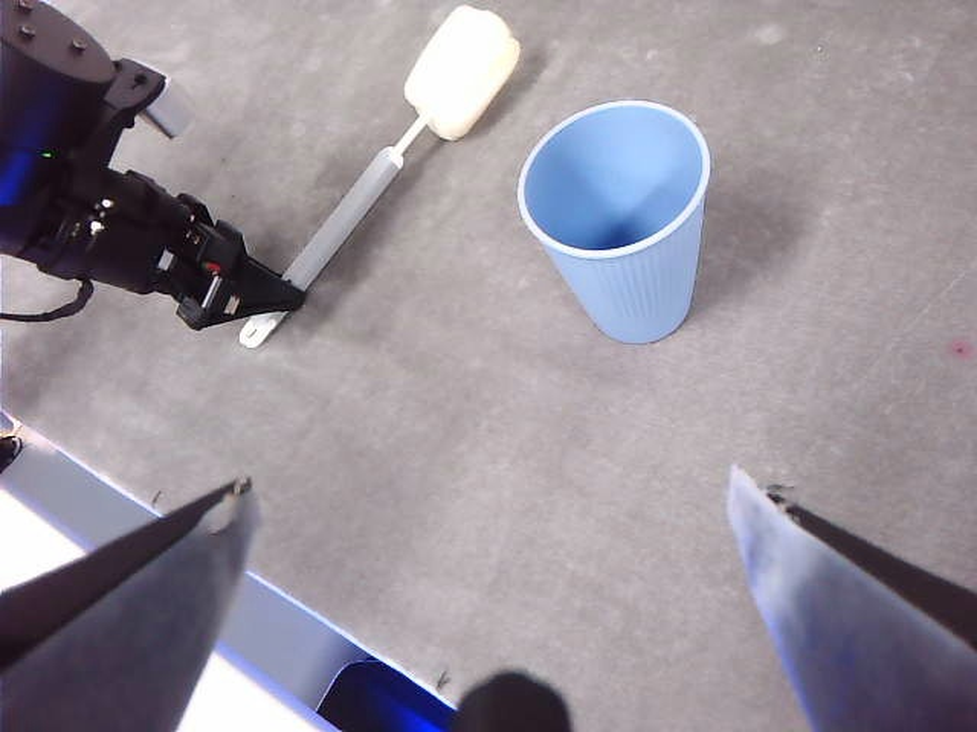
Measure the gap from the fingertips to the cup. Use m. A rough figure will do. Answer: 0.25 metres away.
